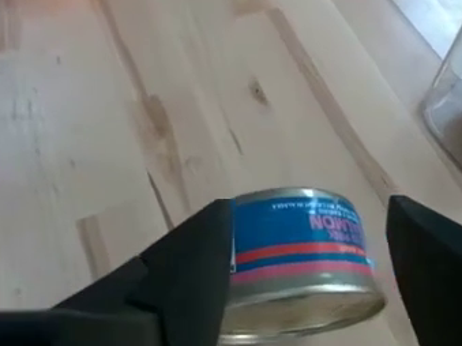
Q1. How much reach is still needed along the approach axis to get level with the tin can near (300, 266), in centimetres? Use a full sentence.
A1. Depth-wise, along the approach, the tin can near (300, 266) lies in front of the fingers by 4cm.

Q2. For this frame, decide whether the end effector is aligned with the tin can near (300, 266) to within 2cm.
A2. no

